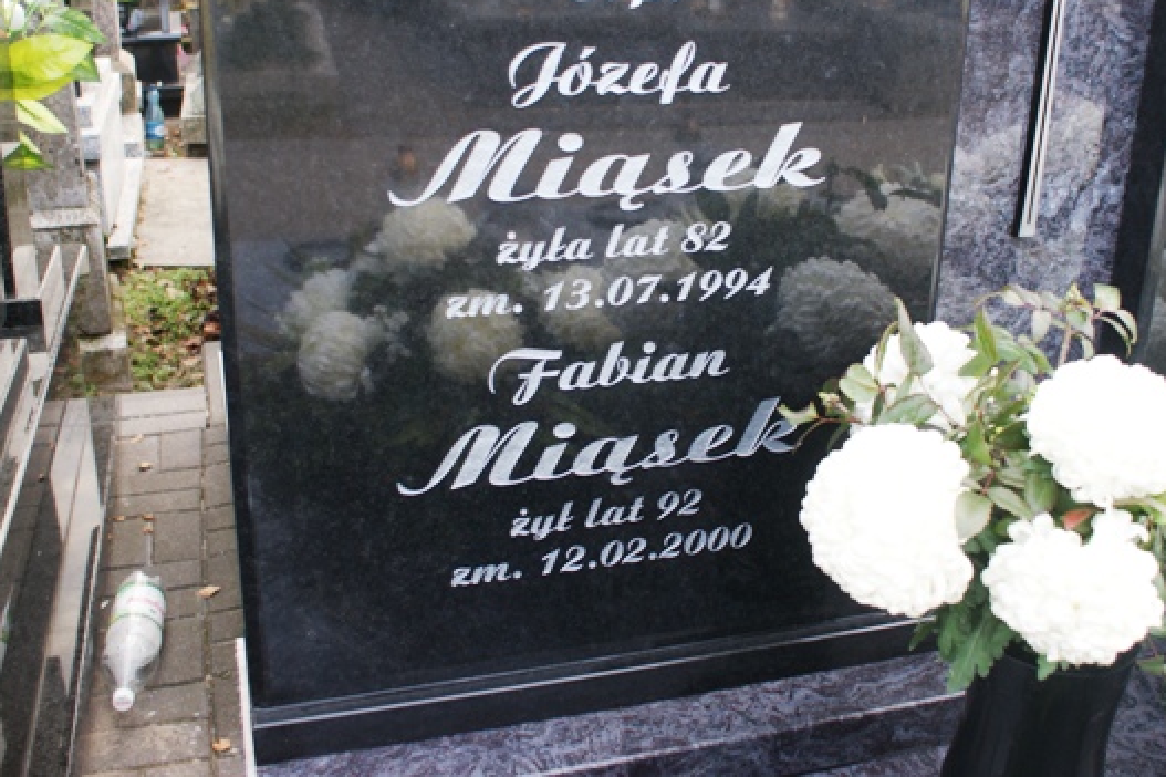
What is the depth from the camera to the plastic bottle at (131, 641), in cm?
210.6
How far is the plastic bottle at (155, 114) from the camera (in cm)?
543.0
